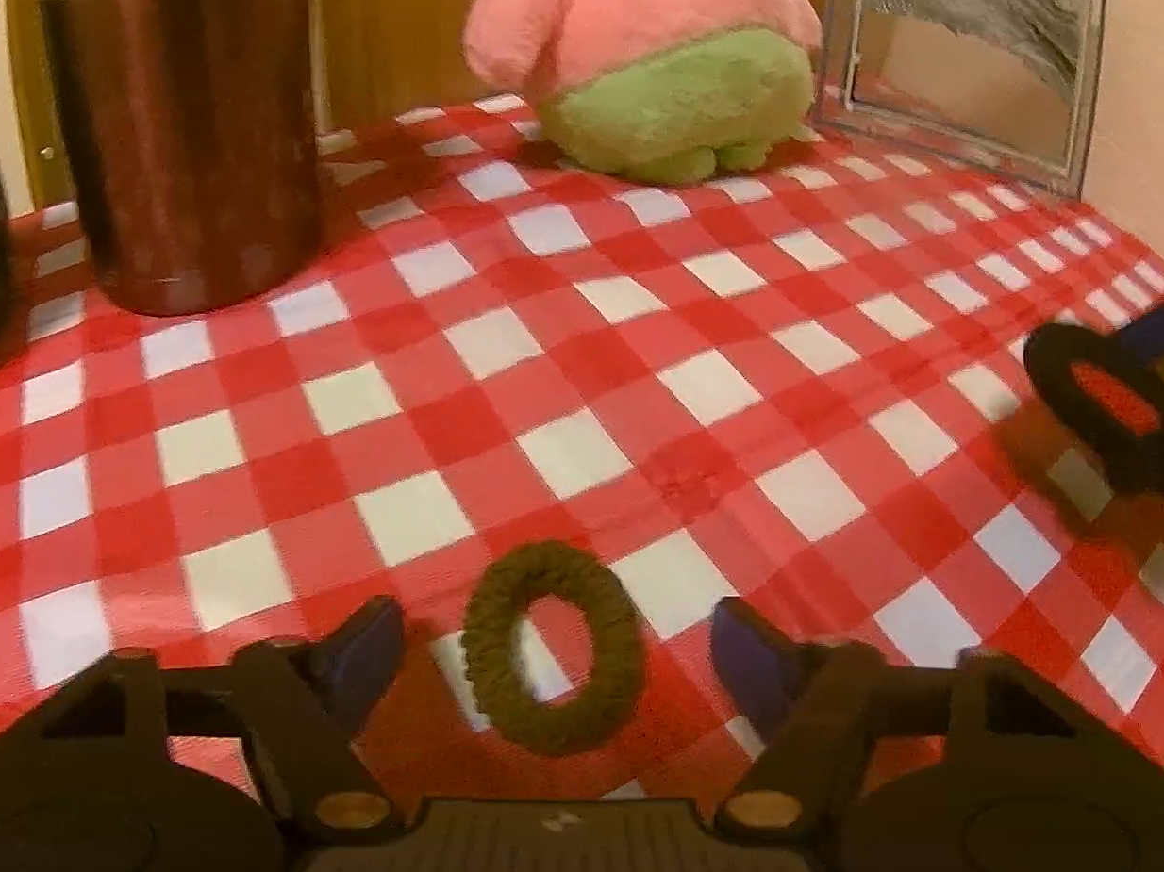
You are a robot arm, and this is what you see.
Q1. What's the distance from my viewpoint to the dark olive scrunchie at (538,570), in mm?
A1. 183 millimetres

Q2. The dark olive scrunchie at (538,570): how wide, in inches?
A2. 1.7 inches

